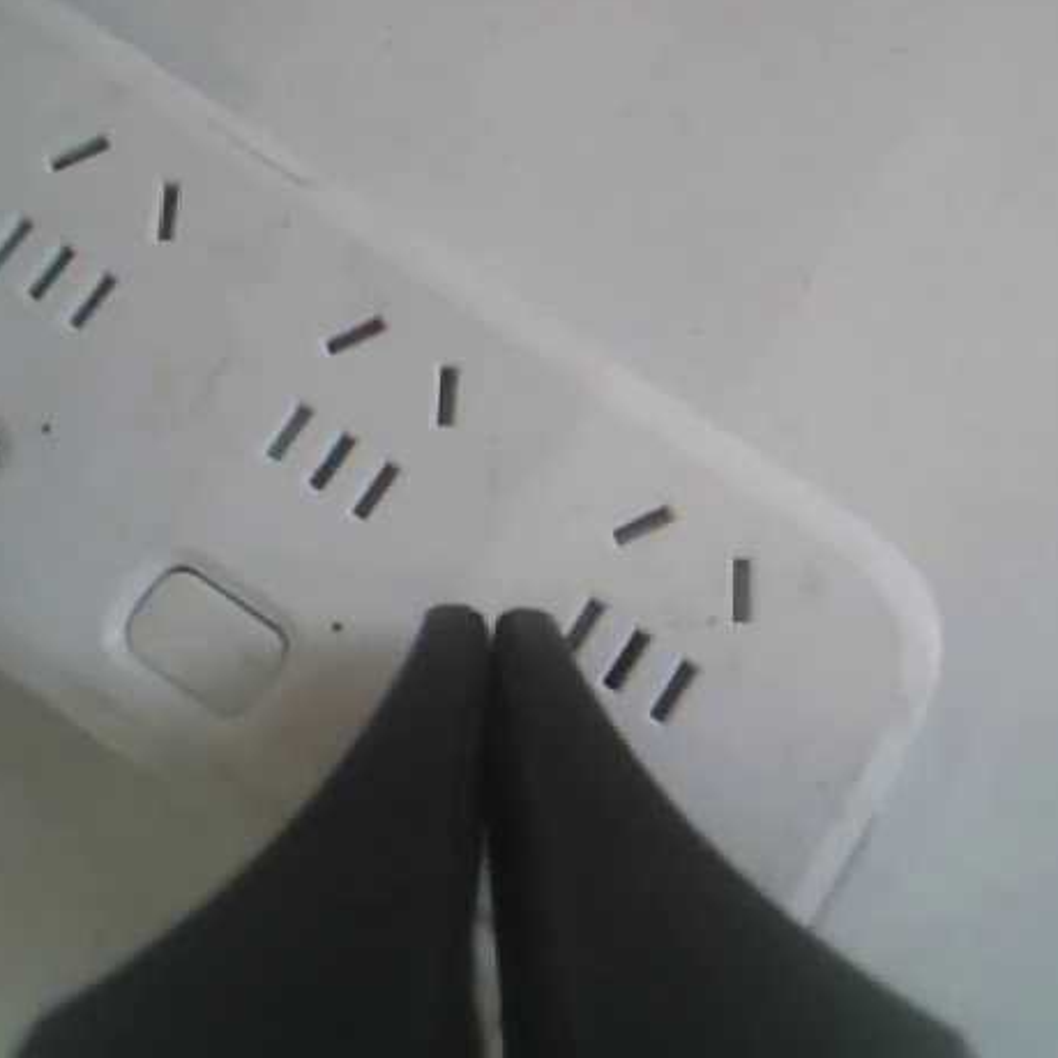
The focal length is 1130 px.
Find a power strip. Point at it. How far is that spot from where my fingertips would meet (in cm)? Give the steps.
Where the fingertips would meet: pixel (495, 765), depth ≈ 12.0 cm
Power strip: pixel (171, 425), depth ≈ 14.2 cm
Forward = object depth - fingertip depth = 14.2 - 12.0 = 2.2 cm
Right of the fingertips ≈ -4.0 cm
Down from the fingertips ≈ -3.7 cm
Total distance = sqrt(forward^2 + right^2 + down^2) = sqrt(2.2^2 + (-4.0)^2 + (-3.7)^2) = 5.9 cm
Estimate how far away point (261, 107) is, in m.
0.176
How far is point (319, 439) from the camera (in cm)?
14.2
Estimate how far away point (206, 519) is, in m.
0.140
